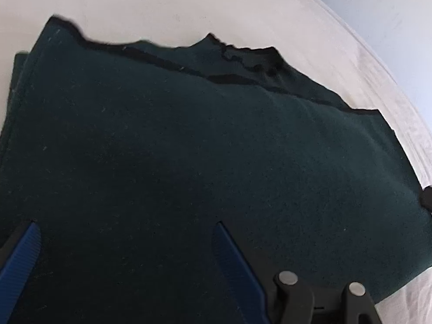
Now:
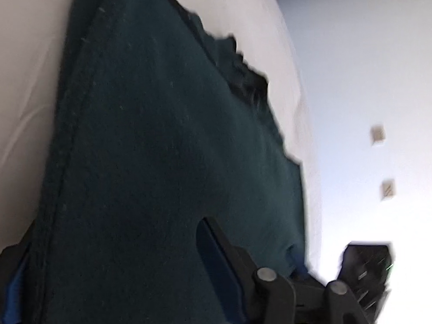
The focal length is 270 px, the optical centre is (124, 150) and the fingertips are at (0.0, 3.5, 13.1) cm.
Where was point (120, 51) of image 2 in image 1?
[34, 109]
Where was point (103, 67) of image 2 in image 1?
[18, 126]
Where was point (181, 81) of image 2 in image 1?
[117, 100]
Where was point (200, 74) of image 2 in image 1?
[146, 84]
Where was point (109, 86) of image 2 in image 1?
[27, 136]
